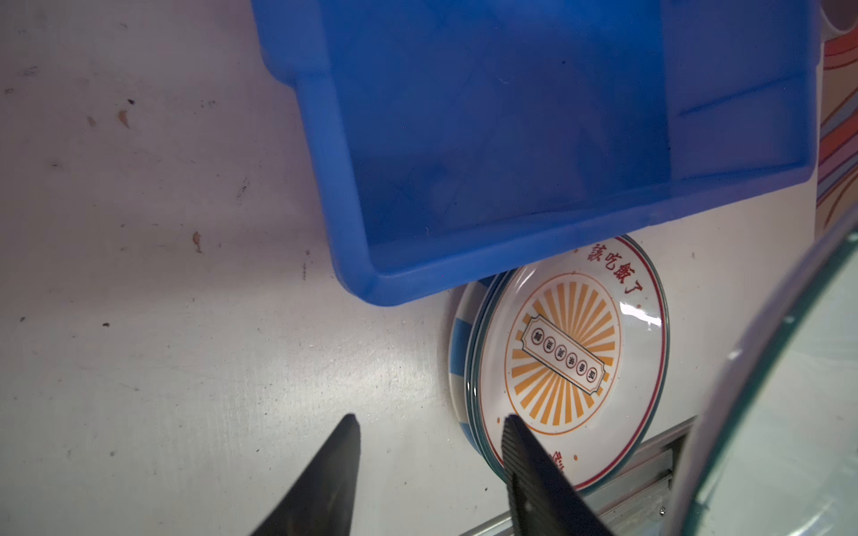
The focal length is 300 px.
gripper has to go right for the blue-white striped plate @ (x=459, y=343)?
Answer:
Yes
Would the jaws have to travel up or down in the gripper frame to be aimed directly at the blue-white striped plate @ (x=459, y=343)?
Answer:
Down
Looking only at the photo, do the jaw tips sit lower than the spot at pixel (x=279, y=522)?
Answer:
No
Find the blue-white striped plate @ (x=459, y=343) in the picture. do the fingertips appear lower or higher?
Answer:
Lower
